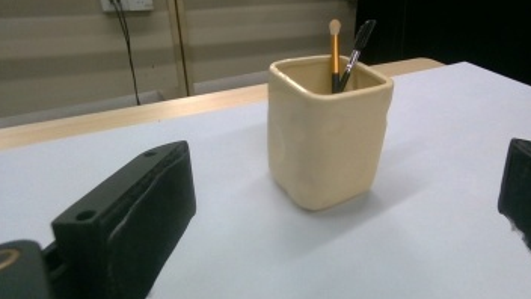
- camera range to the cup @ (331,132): 9.1 inches
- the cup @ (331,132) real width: 3.8 inches
